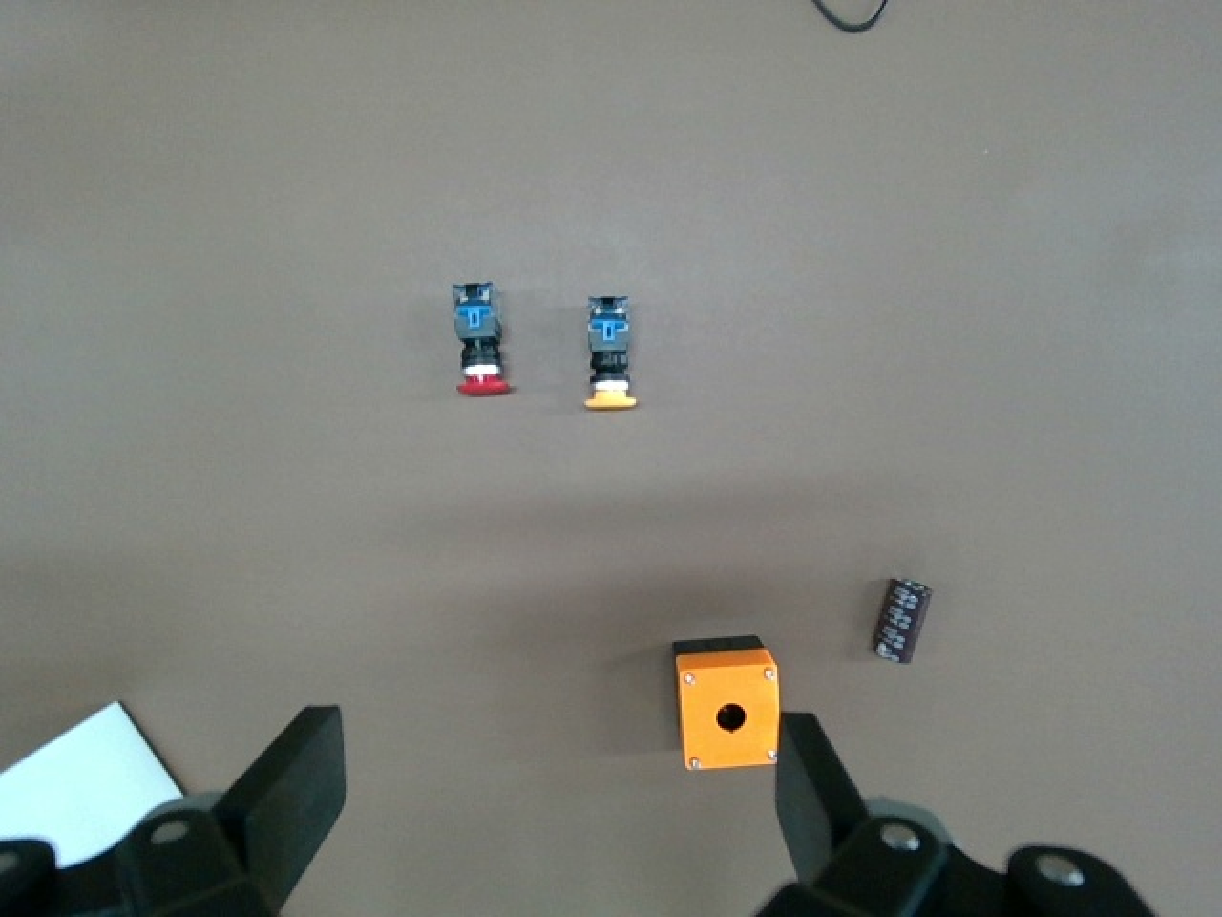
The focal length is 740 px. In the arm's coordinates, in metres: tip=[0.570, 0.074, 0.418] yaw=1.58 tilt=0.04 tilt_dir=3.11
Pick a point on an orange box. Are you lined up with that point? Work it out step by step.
Orange box: at (726, 705)
Where the gripper would land: (596, 494)
Error right in the picture: about 0.095 m
Error up in the picture: about -0.154 m
Picture right, in the arm's axes = (cos(yaw), sin(yaw)) = (cos(1.58), sin(1.58)) = (-0.009, 1.000)
Picture up, in the arm's axes = (-sin(yaw), cos(yaw)) = (-1.000, -0.009)
Move = error right * picture right + error up * picture up = 0.095 * (-0.009, 1.000) + (-0.154) * (-1.000, -0.009) = (0.153, 0.096) m
Goal = tip + move = (0.570, 0.074) + (0.153, 0.096) = (0.723, 0.170) m
Distance to move = sqrt(0.153^2 + 0.096^2) = 0.181 m
Lined up (within 0.02 m)? 0.181 >= 0.02, so no
